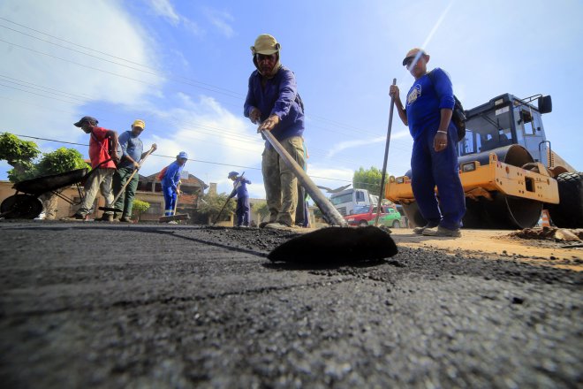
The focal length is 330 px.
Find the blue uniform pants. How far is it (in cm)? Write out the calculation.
Pixel: (439, 177)
Endpoints: (429, 130), (445, 227)
Apparent span = sqrt((445 - 429)**2 + (227 - 130)**2) = 98 px
Physical span ~ 83.2 cm
Distance = focal length * physical span / apparent span = 330 * 83.2 / 98 = 280.2 cm
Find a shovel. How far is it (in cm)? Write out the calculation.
Pixel: (332, 236)
Endpoints: (261, 132), (378, 259)
Apparent span = sqrt((378 - 261)**2 + (259 - 132)**2) = 173 px
Physical span ~ 77.8 cm
Distance = focal length * physical span / apparent span = 330 * 77.8 / 173 = 148.4 cm
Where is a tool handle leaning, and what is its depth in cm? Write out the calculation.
Pixel: (385, 156)
Endpoints: (376, 225), (396, 79)
Apparent span = sqrt((396 - 376)**2 + (225 - 79)**2) = 147 px
Physical span ~ 142.8 cm
Distance = focal length * physical span / apparent span = 330 * 142.8 / 147 = 320.6 cm
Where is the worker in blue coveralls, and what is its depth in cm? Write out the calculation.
Pixel: (282, 124)
Endpoints: (266, 34), (285, 226)
Apparent span = sqrt((285 - 266)**2 + (226 - 34)**2) = 193 px
Physical span ~ 176.7 cm
Distance = focal length * physical span / apparent span = 330 * 176.7 / 193 = 302.1 cm
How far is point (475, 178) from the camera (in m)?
3.539
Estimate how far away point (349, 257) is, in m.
1.513
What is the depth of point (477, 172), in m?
3.548
